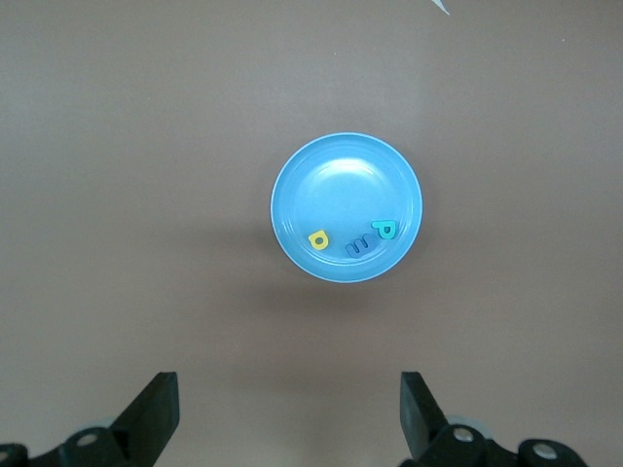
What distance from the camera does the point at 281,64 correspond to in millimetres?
480

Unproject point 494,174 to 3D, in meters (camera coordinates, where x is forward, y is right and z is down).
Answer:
(0.503, 0.242, -0.085)

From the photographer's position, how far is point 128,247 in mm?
533

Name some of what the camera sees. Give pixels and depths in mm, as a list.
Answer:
- blue plate (341, 185): 505 mm

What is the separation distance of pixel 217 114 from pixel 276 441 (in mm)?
499

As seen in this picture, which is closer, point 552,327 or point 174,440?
point 552,327

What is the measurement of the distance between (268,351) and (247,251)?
0.15m

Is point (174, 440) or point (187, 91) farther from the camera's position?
point (174, 440)

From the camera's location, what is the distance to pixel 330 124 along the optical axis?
19.44 inches

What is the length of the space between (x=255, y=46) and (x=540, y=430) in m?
0.70

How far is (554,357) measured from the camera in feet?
1.82

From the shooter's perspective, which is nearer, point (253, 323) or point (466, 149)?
point (466, 149)

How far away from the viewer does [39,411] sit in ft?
1.93

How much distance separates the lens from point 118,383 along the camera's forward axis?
0.58 meters

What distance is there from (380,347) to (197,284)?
283 mm

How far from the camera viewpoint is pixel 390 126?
493mm

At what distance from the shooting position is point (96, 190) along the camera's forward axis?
0.52 metres

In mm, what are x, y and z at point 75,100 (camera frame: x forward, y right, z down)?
(493, -316, -181)
